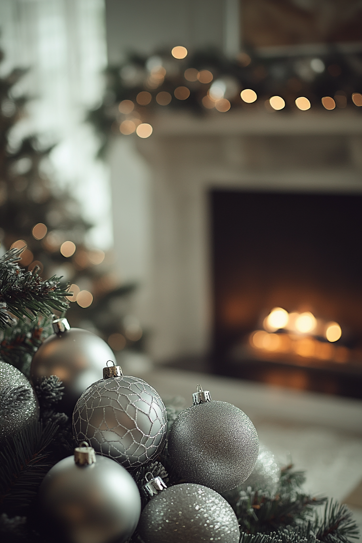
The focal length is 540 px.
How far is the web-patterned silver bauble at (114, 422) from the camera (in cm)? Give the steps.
Edge pixels: (72, 422), (167, 422)
Physical size ≈ 10.4 cm
Size in pixels = 167 - 72 = 95 px
Distance from the camera = focal length × physical size / size in pixels = 540 × 10.4 / 95 = 59.1 cm
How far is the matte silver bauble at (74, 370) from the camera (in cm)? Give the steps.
Edge pixels: (110, 347), (57, 410)
Physical size ≈ 10.4 cm
Size in pixels = √((110 - 57)² + (410 - 347)²) = 82 px
Distance from the camera = focal length × physical size / size in pixels = 540 × 10.4 / 82 = 68.5 cm
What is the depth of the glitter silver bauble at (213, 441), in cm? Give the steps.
Edge pixels: (215, 400), (215, 491)
Physical size ≈ 10.4 cm
Size in pixels = 491 - 400 = 91 px
Distance from the camera = focal length × physical size / size in pixels = 540 × 10.4 / 91 = 61.7 cm
